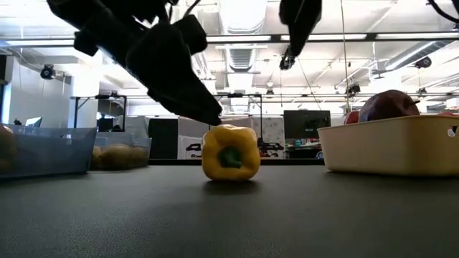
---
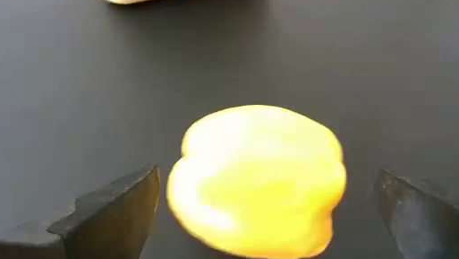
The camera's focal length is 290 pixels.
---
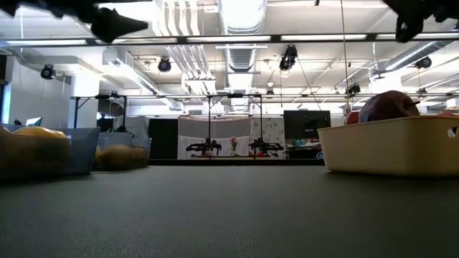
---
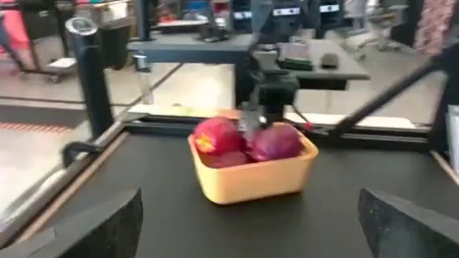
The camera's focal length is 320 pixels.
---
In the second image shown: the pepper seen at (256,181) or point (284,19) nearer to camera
pepper seen at (256,181)
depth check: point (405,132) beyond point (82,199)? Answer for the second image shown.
Yes.
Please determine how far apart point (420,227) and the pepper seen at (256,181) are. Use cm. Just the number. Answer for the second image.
5.4
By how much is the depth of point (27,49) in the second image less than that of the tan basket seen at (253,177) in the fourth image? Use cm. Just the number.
25.8
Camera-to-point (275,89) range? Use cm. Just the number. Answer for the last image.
67.0
